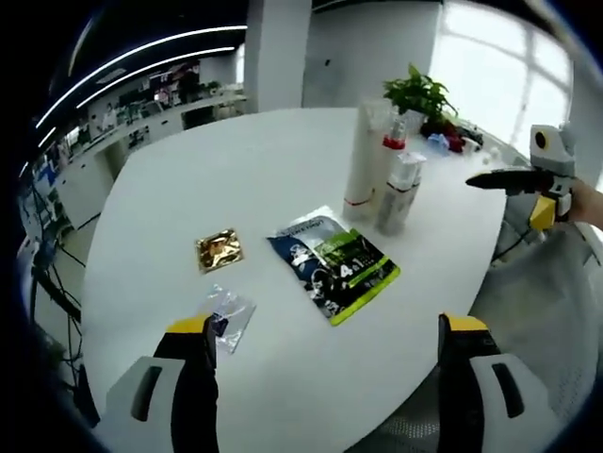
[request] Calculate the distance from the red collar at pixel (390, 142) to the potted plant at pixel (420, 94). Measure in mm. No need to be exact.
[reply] Around 848 millimetres.
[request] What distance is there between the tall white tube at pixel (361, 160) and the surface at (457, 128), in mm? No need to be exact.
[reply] The distance is about 1282 millimetres.
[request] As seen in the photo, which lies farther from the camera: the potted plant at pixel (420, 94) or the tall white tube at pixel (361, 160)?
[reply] My answer is the potted plant.
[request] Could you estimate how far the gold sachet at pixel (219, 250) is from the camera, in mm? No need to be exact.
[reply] Roughly 248 millimetres from the viewpoint.
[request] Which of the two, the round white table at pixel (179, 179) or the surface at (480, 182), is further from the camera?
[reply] That's the round white table at pixel (179, 179).
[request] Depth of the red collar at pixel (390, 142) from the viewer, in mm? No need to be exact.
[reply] Somewhere near 249 millimetres.
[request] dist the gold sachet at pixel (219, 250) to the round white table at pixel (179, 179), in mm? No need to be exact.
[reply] The distance is about 283 millimetres.
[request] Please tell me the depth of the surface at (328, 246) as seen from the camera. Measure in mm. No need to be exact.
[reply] About 266 millimetres.
